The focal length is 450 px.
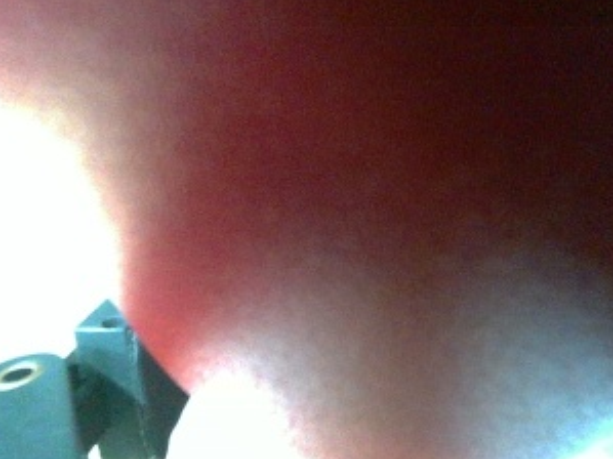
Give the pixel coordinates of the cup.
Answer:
[443,185]

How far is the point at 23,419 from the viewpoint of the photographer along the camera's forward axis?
0.061 meters

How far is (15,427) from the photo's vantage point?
6.0cm

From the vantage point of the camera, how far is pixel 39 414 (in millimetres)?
62

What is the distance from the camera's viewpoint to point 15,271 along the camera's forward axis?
19.1 cm

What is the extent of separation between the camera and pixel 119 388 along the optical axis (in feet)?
0.248

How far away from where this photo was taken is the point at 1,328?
0.566 feet
